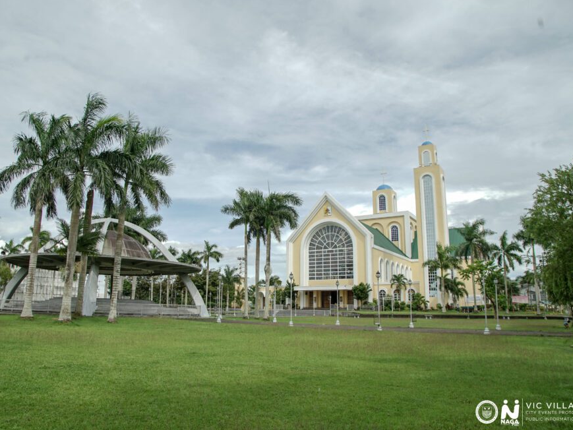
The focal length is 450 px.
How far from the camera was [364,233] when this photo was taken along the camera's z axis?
61826 millimetres

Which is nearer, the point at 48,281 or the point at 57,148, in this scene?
the point at 57,148

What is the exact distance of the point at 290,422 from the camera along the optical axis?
600 centimetres

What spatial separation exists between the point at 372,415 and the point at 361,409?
319mm

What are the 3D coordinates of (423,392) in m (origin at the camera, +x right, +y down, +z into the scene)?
(2.37, 3.07, 7.78)

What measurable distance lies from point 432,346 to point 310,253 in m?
51.6

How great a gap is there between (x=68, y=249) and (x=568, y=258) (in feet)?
70.9

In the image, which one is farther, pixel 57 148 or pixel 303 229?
pixel 303 229

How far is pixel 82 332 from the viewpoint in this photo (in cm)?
1692

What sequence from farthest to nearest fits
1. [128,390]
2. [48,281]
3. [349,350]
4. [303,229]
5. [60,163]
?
[303,229], [48,281], [60,163], [349,350], [128,390]

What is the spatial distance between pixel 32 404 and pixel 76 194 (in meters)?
16.6

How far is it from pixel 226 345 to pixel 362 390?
690cm

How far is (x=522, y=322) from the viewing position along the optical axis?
119ft

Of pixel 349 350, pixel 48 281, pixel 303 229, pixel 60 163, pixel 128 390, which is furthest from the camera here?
pixel 303 229

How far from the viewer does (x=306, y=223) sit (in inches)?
2618

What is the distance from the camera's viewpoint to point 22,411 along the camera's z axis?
5.95m

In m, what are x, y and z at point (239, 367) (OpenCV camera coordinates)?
(-1.06, 3.38, 9.90)

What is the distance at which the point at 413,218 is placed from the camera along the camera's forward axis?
79.8 m

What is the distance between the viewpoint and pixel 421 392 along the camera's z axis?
782 cm

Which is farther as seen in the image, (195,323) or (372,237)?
(372,237)

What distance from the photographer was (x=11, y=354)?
10.2 m

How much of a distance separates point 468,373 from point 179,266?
94.3 feet

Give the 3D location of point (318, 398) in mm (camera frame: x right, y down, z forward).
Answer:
(511, 2972, 7264)
